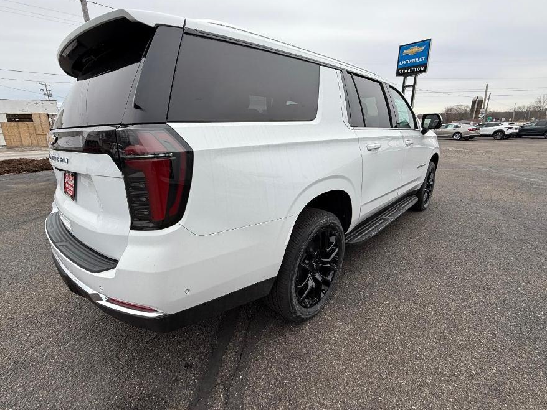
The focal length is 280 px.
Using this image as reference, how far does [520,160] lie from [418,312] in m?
13.3

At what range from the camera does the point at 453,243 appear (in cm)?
361

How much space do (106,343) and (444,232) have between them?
4.06 metres

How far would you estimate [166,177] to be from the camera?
1.18 metres

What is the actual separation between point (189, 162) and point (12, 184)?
863 cm

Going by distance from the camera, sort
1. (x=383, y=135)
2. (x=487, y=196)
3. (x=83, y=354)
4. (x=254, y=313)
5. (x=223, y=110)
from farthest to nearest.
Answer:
(x=487, y=196) > (x=383, y=135) > (x=254, y=313) > (x=83, y=354) > (x=223, y=110)

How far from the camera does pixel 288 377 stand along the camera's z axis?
1.70 m

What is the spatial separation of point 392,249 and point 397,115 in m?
1.59

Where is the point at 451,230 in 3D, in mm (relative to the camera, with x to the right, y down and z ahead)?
(2443, 347, 4050)

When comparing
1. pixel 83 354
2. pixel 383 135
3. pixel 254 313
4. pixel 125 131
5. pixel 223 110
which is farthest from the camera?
pixel 383 135

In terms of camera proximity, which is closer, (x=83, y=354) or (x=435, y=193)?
(x=83, y=354)

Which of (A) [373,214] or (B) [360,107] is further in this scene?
(A) [373,214]

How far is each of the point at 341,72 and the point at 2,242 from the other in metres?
4.49

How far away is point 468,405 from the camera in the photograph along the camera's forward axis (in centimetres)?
155

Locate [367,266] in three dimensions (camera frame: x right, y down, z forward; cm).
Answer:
(96, 64, 301)

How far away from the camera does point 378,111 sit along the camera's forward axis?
298 centimetres

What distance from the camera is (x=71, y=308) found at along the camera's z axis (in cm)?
226

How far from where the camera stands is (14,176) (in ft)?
27.1

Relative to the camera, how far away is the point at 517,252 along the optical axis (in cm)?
338

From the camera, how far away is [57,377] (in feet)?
5.35

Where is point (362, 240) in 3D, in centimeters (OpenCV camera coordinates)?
(78, 31, 257)

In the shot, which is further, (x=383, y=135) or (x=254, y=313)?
(x=383, y=135)

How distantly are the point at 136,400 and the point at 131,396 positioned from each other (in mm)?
51
